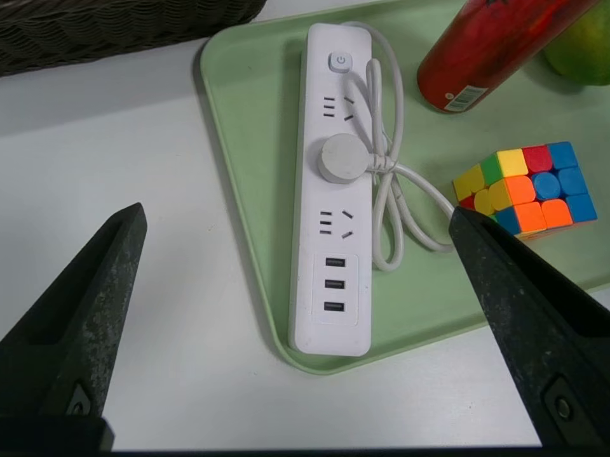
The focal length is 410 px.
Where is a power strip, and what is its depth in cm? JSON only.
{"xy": [331, 294], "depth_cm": 25.8}
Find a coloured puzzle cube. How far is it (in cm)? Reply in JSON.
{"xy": [523, 186], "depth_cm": 25.8}
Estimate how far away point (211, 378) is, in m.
0.272
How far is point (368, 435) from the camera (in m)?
0.271
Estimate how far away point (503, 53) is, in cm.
25.6
